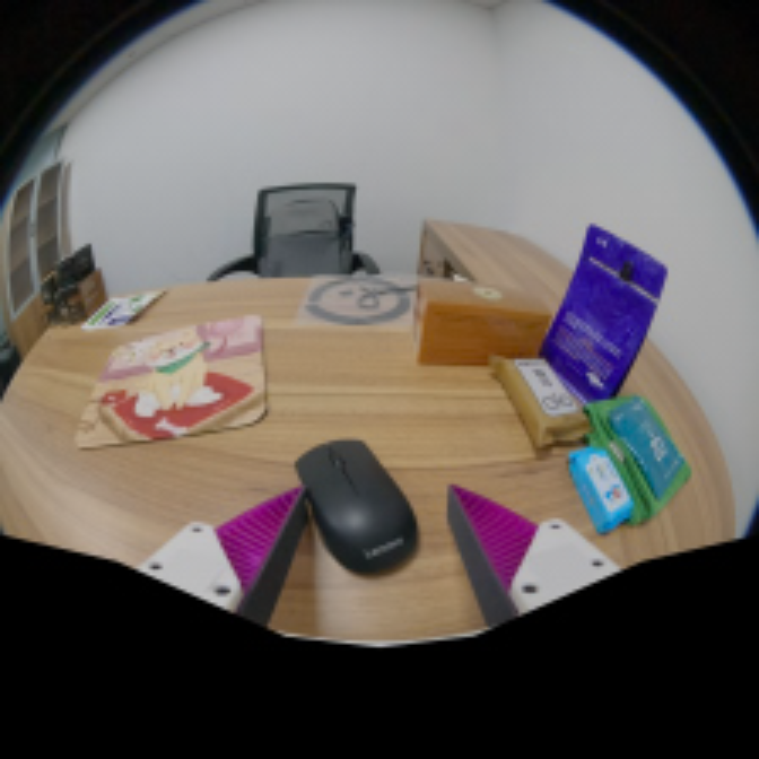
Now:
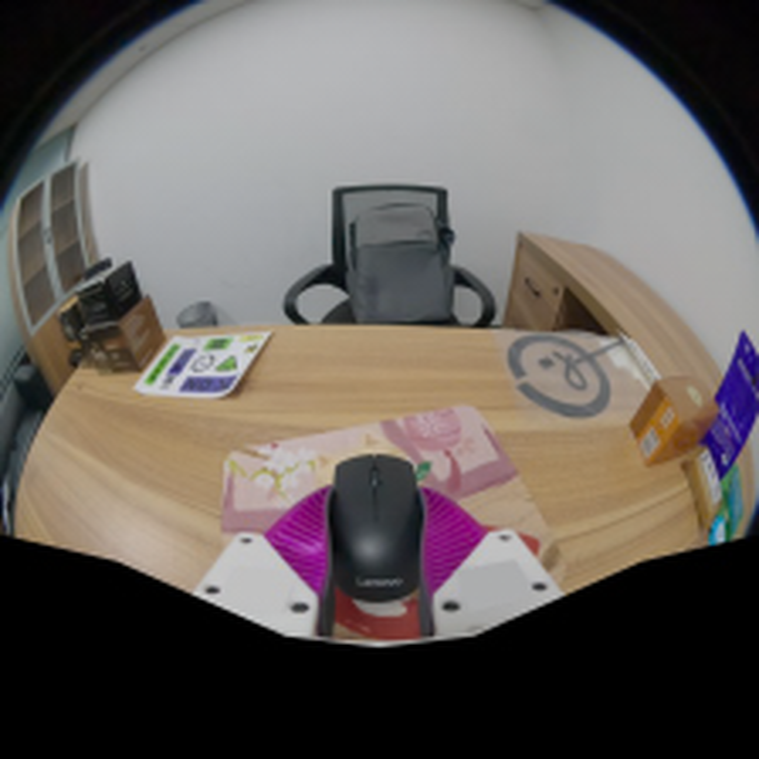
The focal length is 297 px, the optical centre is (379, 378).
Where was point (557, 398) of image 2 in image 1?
[337, 312]
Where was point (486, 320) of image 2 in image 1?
hidden
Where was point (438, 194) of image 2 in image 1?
[348, 190]
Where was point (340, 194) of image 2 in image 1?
[264, 194]
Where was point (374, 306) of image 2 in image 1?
hidden
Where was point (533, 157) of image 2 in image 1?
[455, 153]
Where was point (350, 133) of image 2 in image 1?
[286, 141]
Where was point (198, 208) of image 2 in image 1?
[157, 208]
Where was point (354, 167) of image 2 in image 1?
[286, 171]
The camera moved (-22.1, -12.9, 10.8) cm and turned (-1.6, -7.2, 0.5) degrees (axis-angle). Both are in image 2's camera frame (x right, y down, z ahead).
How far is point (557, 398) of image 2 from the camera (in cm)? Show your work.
Same point in image 1: (337, 312)
Lens distortion: too large to triangulate
Depth: about 30.9 cm
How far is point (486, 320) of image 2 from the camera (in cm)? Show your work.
Same point in image 1: hidden, so can't triangulate
Depth: about 81.3 cm
